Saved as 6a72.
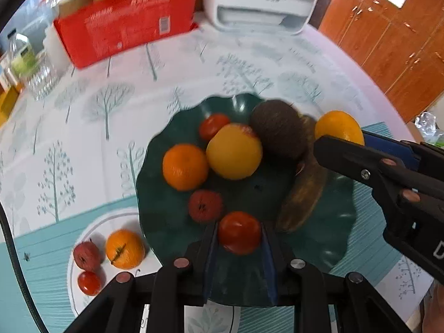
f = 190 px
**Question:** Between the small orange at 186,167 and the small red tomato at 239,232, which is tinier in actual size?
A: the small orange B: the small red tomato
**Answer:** B

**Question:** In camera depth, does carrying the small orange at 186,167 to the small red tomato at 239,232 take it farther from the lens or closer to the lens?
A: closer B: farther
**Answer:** A

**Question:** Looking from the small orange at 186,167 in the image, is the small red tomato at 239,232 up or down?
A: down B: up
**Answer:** A

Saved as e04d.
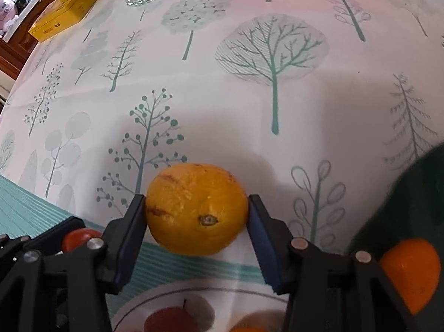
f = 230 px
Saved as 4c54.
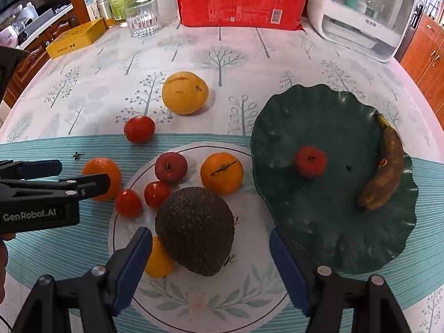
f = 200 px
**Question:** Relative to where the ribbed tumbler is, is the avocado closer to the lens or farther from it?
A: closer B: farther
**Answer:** A

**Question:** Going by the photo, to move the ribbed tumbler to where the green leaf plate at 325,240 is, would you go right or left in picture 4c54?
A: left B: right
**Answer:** B

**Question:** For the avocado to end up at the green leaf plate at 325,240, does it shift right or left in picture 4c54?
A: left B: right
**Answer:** B

